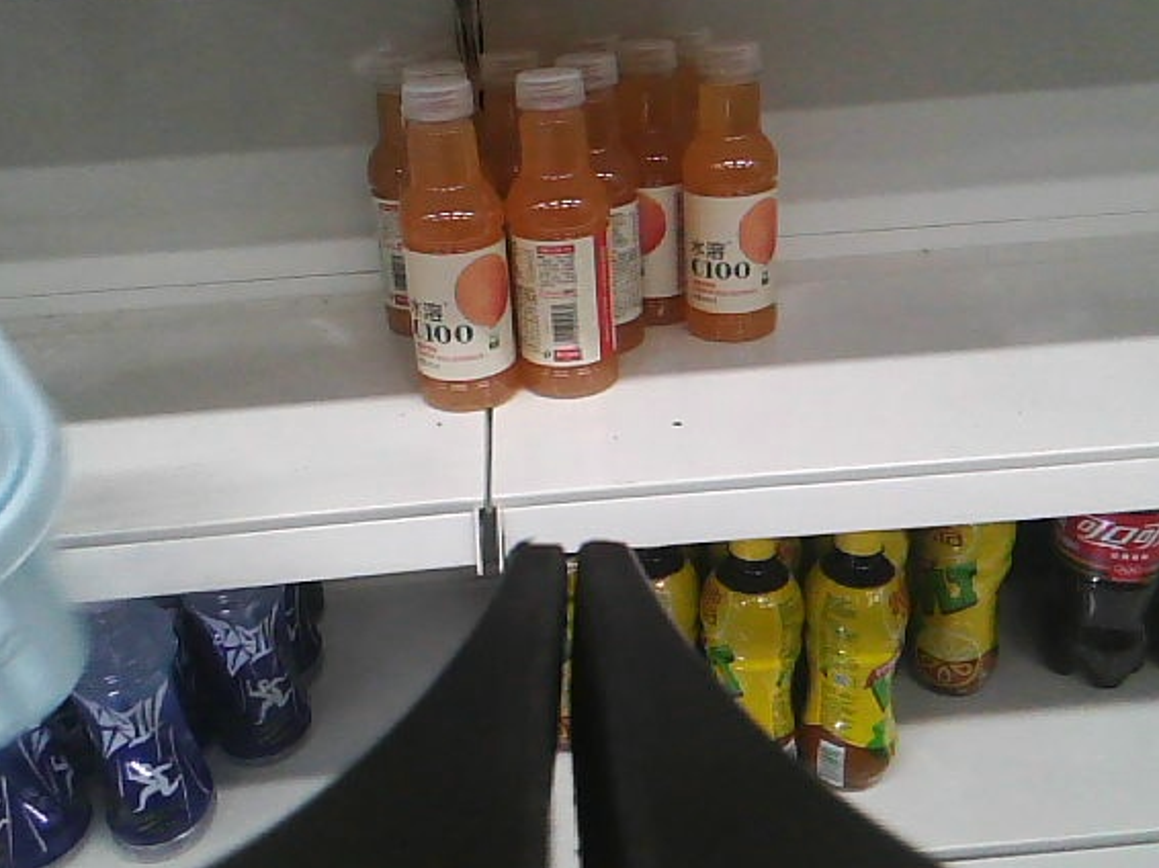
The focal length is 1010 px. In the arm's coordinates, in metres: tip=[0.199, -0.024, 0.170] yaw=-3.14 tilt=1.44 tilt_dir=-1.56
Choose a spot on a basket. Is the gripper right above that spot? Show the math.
Basket: at (3, 649)
Spot straight below the gripper: below the picture
Offset right in the picture ≈ -0.176 m
Offset up in the picture ≈ 0.137 m
Picture right, in the arm's axes = (cos(yaw), sin(yaw)) = (cos(-3.14), sin(-3.14)) = (-1.000, -0.002)
Picture up, in the arm's axes = (-sin(yaw), cos(yaw)) = (0.002, -1.000)
Move = offset right · picture right + offset up · picture up = -0.176 · (-1.000, -0.002) + 0.137 · (0.002, -1.000) = (0.176, -0.137) m
Goal = tip + move = (0.199, -0.024) + (0.176, -0.137) = (0.375, -0.161) m
Distance to move = √(0.176² + (-0.137)²) = 0.223 m
Lined up (within 0.02 m)? 0.223 ≥ 0.02, so no
